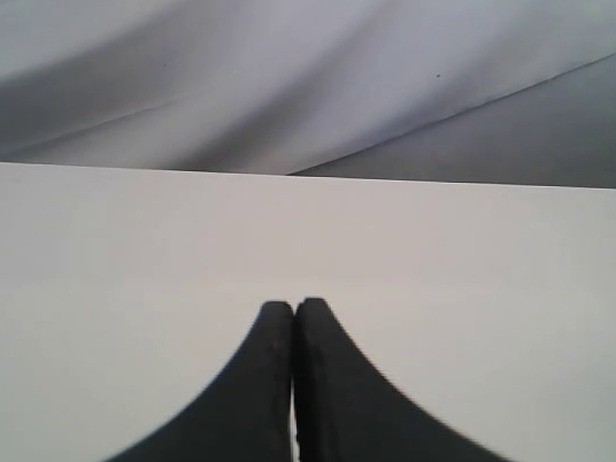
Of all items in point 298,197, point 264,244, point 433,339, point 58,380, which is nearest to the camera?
point 58,380

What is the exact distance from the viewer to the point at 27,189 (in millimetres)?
661

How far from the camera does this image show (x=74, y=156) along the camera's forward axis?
968 mm

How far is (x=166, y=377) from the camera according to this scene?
0.393 meters

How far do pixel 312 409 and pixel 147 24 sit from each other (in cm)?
87.9

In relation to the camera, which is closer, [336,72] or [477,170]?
[336,72]

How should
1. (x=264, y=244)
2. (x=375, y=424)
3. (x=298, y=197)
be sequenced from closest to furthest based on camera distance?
(x=375, y=424) → (x=264, y=244) → (x=298, y=197)

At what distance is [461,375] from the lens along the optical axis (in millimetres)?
402

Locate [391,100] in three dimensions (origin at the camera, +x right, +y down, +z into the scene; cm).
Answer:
(13.4, -21.1, 91.3)

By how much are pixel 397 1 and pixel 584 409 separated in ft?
2.149

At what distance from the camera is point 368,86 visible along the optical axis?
2.960 ft

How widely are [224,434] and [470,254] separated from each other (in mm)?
509

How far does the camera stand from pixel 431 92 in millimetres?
907

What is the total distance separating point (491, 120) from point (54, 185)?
66.8 cm

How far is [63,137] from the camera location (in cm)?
95.2

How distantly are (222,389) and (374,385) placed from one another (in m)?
0.022

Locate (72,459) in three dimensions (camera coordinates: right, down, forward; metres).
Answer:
(-0.137, 0.133, 0.333)

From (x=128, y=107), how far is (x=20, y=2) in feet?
0.736

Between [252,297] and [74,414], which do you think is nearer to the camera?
[74,414]

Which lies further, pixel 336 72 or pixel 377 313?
pixel 336 72

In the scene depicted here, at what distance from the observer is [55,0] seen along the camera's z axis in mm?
865

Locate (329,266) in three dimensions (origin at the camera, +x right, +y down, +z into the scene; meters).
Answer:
(0.020, 0.032, 0.525)

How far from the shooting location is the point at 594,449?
349 millimetres
